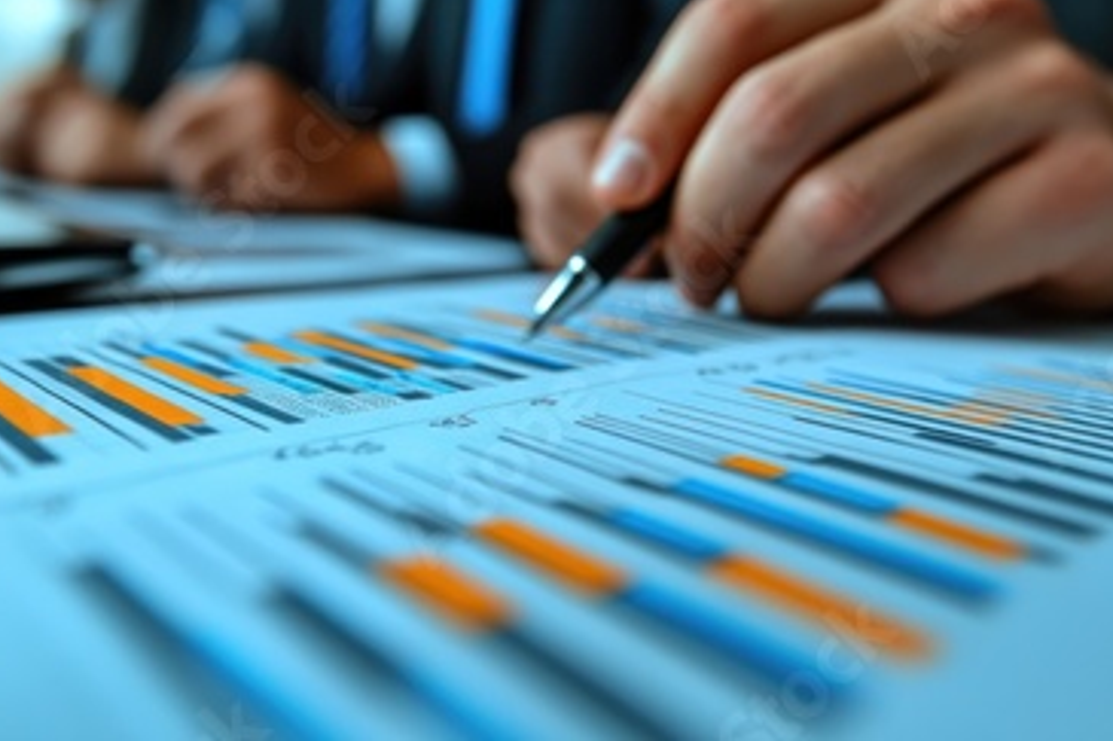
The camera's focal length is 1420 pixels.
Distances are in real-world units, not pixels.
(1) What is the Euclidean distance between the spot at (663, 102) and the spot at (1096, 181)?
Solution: 10.1 cm
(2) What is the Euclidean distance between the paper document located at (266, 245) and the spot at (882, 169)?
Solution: 24.9 cm
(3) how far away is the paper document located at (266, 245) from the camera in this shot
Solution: 48.8 cm
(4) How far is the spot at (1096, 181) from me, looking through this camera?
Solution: 32.4 cm
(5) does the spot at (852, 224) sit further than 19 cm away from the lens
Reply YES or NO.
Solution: YES
